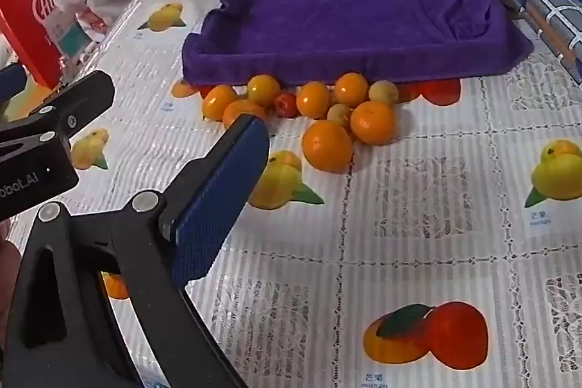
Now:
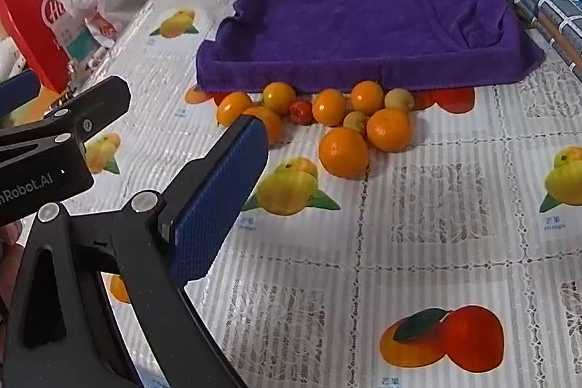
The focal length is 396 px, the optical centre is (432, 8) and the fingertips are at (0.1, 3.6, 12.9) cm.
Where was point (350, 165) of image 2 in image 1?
[334, 159]
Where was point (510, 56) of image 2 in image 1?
[497, 47]
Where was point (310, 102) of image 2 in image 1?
[294, 95]
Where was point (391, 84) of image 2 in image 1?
[376, 76]
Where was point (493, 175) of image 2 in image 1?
[478, 169]
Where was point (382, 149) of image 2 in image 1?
[367, 142]
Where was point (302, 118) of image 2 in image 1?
[286, 111]
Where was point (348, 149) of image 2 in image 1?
[331, 142]
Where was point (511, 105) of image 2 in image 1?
[497, 97]
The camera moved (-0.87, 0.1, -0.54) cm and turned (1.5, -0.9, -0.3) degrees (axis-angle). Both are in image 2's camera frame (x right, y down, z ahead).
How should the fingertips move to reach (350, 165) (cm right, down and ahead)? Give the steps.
In image 1: (334, 159)
Lens distortion: too large to triangulate
Depth ≈ 29.9 cm
Right of the camera ≈ -6.6 cm
Down from the camera ≈ 12.8 cm
From the fingertips = (right, down, depth) − fingertips = (-6.6, 12.8, 29.9) − (0.1, 3.6, 12.9) = (-6.7, 9.2, 17.0) cm
Is that point where the fingertips would close? no
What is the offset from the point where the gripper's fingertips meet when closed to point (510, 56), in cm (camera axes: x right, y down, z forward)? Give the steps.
In image 1: (497, 47)
Lens distortion: small
Without the rotation = (497, 47) rotated by (-1.5, 0.9, 0.3) degrees = (503, 58)
Parallax in x = 503 − 510 = -7 px, too small to triangulate
Depth ≈ 38.7 cm
Right of the camera ≈ 7.8 cm
Down from the camera ≈ 4.8 cm
From the fingertips = (right, down, depth) − fingertips = (7.8, 4.8, 38.7) − (0.1, 3.6, 12.9) = (7.7, 1.2, 25.8) cm
Is that point where the fingertips would close? no
